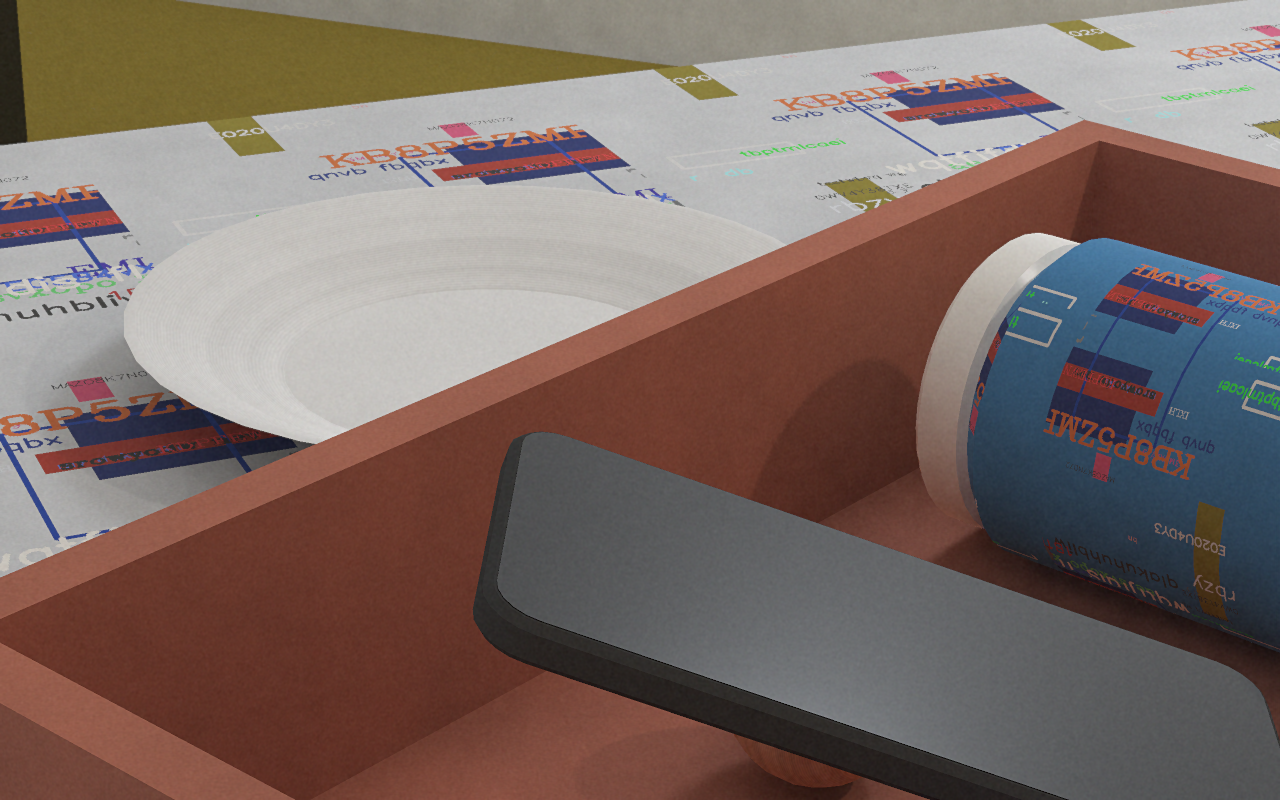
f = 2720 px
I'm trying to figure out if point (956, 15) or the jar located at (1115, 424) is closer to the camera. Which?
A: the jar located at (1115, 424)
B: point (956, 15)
A
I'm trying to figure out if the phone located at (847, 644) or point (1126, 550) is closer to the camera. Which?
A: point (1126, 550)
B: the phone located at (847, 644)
B
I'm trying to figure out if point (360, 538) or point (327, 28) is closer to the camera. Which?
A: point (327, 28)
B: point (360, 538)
B
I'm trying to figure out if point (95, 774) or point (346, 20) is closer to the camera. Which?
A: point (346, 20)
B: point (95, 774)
B
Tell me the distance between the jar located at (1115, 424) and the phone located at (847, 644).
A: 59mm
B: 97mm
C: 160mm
C
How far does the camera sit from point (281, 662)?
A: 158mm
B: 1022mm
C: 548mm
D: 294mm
C
